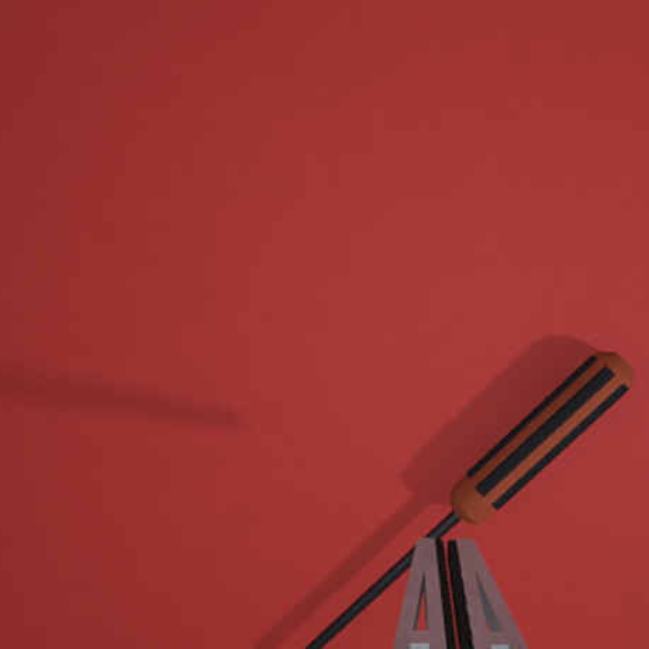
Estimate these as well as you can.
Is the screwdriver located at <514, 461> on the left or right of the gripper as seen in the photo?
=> right
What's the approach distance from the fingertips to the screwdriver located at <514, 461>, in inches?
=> 1.2 inches
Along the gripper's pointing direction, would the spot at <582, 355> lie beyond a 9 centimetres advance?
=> no
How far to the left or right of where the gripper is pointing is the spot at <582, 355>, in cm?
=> right by 4.5 centimetres
